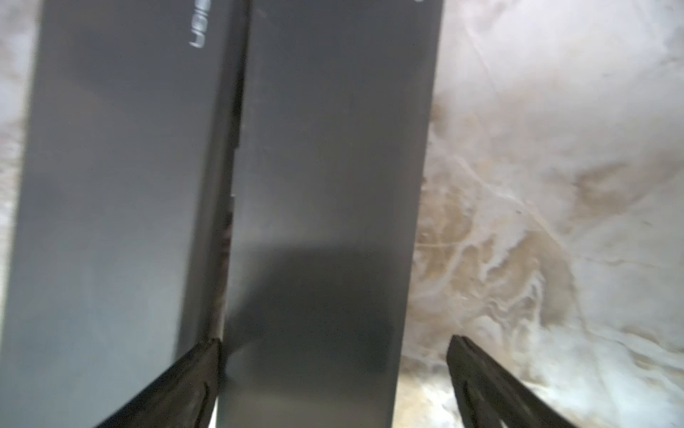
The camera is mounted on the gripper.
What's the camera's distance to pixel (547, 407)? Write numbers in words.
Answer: Six centimetres
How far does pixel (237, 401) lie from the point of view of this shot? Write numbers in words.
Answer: Nine centimetres
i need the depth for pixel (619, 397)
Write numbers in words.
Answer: Twelve centimetres
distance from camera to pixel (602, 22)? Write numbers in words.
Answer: Eleven centimetres
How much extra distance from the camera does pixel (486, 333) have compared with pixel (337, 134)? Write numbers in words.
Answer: Three centimetres
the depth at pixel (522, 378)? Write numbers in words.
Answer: Twelve centimetres
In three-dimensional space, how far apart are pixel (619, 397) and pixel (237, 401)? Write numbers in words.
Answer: Eighteen centimetres
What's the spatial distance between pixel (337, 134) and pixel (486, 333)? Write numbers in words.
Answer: Eleven centimetres
